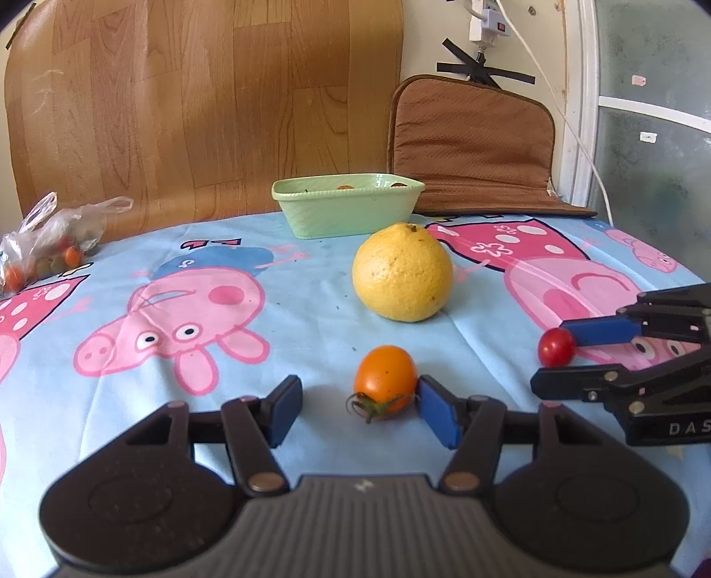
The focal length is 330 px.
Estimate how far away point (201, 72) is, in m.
0.374
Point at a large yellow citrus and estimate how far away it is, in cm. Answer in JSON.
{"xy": [402, 271], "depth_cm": 19.2}
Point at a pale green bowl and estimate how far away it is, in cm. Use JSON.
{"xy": [347, 209], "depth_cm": 34.2}
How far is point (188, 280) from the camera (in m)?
0.277
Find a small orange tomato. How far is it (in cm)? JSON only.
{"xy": [385, 374], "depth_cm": 14.1}
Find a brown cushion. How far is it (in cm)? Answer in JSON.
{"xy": [476, 147], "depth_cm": 54.4}
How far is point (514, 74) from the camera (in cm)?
49.5
